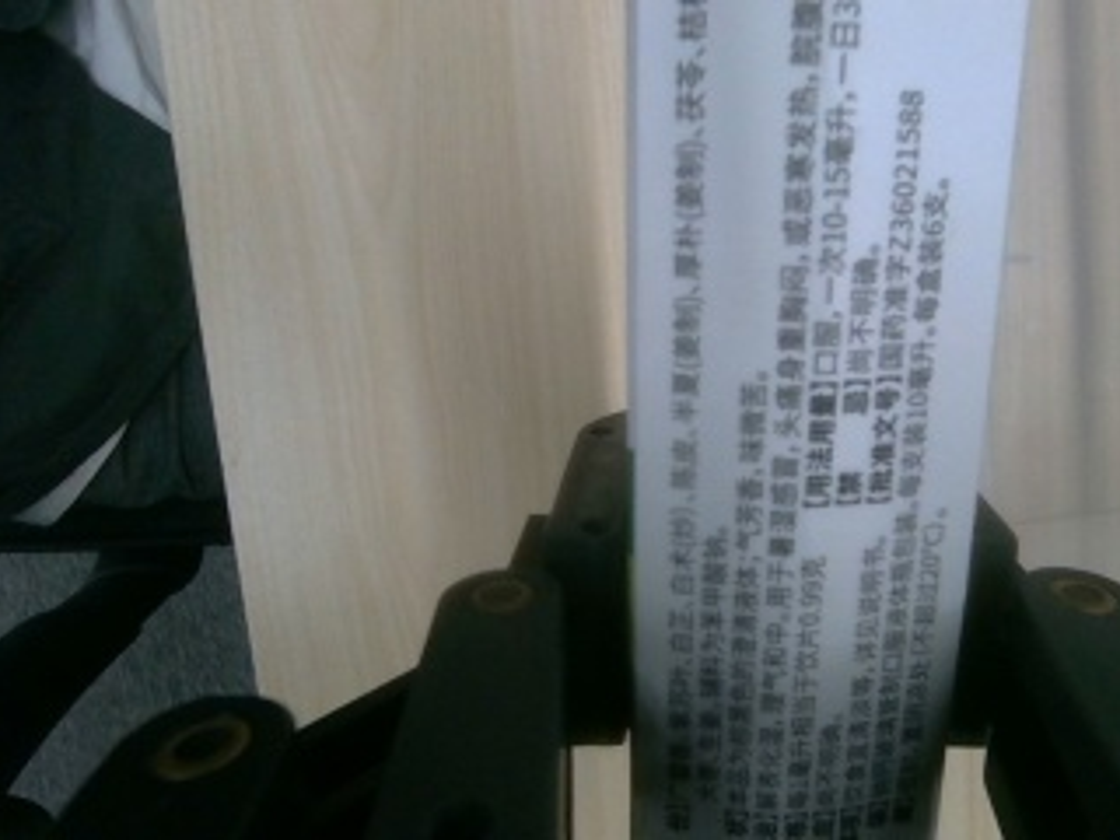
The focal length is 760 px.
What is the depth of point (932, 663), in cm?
7.2
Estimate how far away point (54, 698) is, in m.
0.364
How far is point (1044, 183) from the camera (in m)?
0.271
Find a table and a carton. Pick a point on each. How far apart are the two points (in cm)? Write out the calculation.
Table: pixel (407, 351), depth ~ 25.8 cm
Carton: pixel (817, 351), depth ~ 6.3 cm
Difference across the image ~ 10.4 cm
Depth difference = 25.8 - 6.3 = 19.5 cm
Straight-line distance = sqrt(difference across the image**2 + depth difference**2) = sqrt(10.4**2 + 19.5**2) = 22.1 cm
